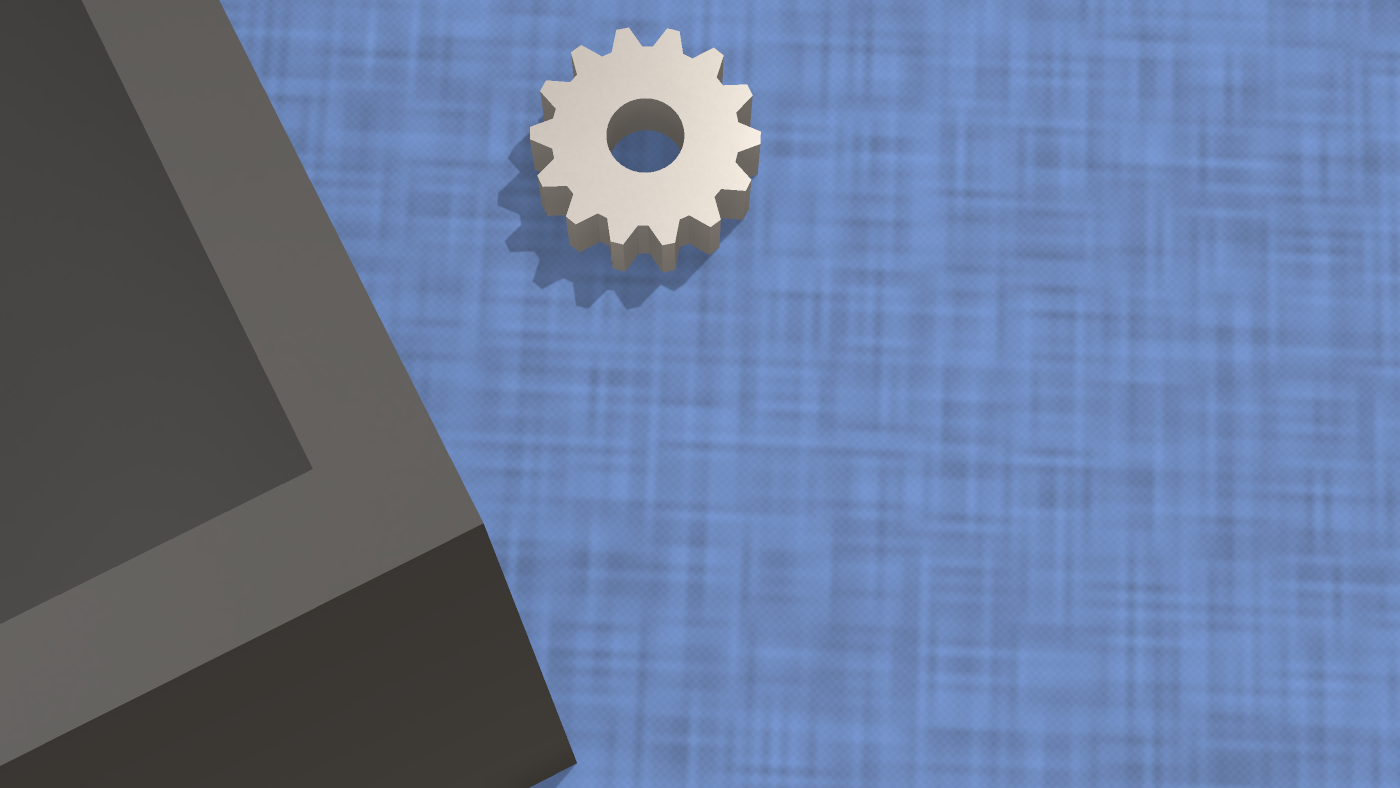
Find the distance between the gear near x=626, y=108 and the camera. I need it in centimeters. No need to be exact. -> 45
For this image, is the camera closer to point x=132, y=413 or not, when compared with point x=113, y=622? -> no
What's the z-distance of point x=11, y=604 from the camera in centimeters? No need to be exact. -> 45
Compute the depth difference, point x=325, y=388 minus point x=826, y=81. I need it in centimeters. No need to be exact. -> -24
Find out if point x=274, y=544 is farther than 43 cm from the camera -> no
